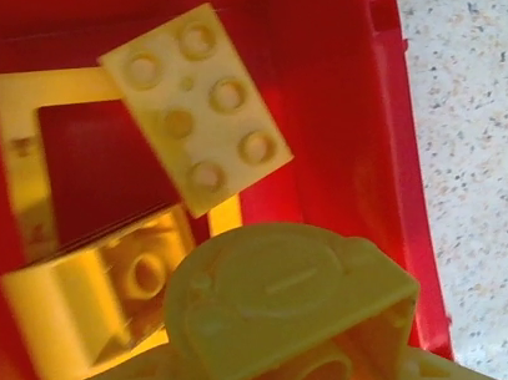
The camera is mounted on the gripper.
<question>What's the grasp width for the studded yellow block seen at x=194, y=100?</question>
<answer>around 31 millimeters</answer>
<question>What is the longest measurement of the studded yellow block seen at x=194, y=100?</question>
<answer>around 47 millimeters</answer>
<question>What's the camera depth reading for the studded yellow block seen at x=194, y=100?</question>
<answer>around 128 millimeters</answer>
